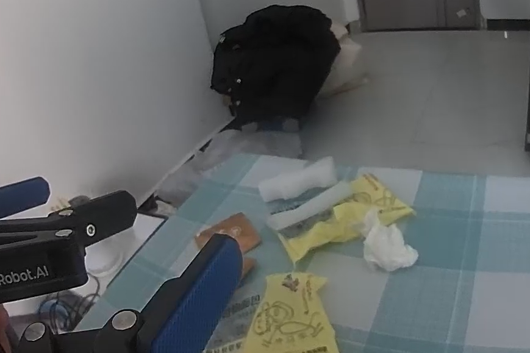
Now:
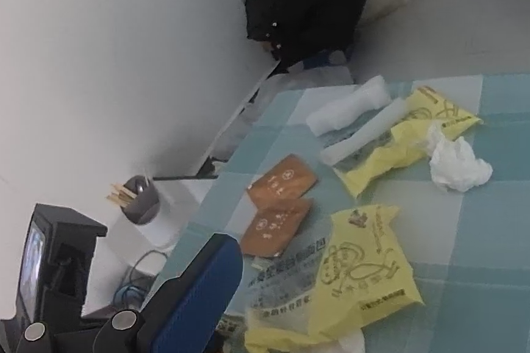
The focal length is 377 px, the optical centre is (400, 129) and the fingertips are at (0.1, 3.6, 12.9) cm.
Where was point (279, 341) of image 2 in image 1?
out of view
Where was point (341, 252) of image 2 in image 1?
[273, 309]
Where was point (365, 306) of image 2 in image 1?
out of view
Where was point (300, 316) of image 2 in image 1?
out of view
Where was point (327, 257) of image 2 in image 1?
[260, 312]
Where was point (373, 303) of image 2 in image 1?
out of view
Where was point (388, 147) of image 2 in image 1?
[329, 223]
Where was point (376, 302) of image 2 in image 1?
out of view
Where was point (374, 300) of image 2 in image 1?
[299, 352]
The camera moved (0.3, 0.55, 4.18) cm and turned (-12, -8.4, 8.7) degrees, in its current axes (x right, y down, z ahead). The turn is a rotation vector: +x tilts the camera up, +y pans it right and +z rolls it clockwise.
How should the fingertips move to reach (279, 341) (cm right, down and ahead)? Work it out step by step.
Match in image 1: out of view, so can't triangulate
Depth ≈ 20.1 cm
Right of the camera ≈ -7.6 cm
Down from the camera ≈ 13.3 cm
From the fingertips = (right, down, depth) - fingertips = (-7.6, 13.3, 20.1) - (0.1, 3.6, 12.9) = (-7.7, 9.7, 7.2) cm
Would the fingertips close on that exact spot? no
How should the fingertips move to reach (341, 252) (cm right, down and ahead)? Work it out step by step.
Match in image 1: (273, 309)
Lens distortion: too large to triangulate
Depth ≈ 23.6 cm
Right of the camera ≈ -3.9 cm
Down from the camera ≈ 8.1 cm
From the fingertips = (right, down, depth) - fingertips = (-3.9, 8.1, 23.6) - (0.1, 3.6, 12.9) = (-4.0, 4.5, 10.7) cm
Would the fingertips close on that exact spot? no
